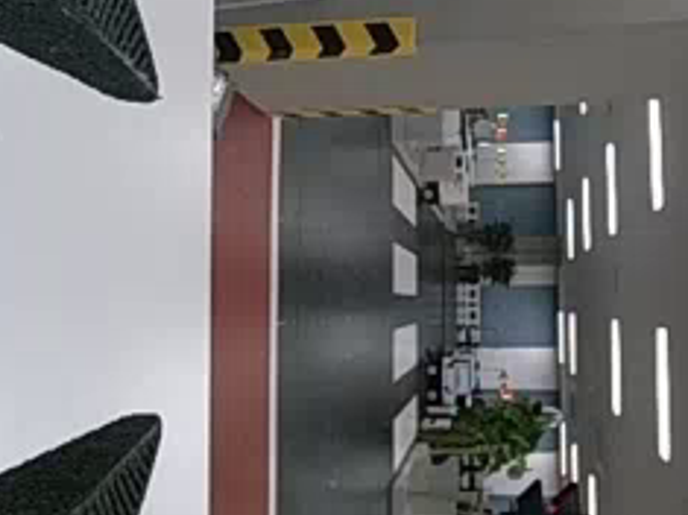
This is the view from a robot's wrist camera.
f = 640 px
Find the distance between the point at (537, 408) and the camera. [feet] 27.4 feet
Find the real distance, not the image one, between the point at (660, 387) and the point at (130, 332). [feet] 20.9 feet
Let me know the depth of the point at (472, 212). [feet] 29.9 feet
